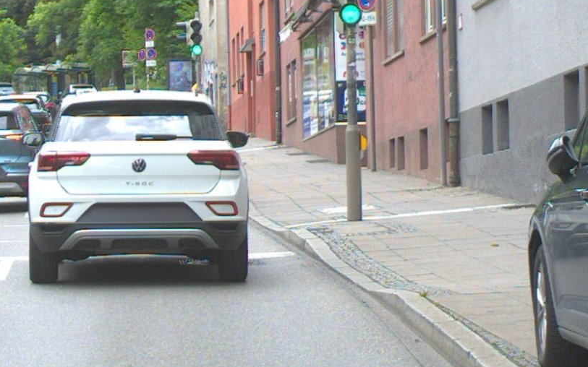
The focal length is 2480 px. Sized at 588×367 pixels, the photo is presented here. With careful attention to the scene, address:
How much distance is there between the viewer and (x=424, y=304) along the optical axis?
16697 mm

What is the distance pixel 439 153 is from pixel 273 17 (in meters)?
33.0

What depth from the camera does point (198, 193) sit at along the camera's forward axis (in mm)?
18817

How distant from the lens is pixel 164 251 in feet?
61.9

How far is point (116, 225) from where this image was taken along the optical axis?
18751 mm

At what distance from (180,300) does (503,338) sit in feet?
15.2

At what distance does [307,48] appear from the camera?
57581mm

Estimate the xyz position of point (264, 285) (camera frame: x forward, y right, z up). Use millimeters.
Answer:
(19363, -231, -788)

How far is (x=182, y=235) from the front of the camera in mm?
18721

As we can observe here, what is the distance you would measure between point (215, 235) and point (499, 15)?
41.5 feet

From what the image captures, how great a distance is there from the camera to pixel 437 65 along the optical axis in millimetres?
36329

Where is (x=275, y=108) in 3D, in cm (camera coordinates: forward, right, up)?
(6626, -48, 199)

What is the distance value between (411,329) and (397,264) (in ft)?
16.7

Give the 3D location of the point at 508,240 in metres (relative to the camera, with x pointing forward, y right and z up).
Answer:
(22.91, 1.96, -0.52)

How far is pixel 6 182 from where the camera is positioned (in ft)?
111

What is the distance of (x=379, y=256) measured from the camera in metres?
22.2
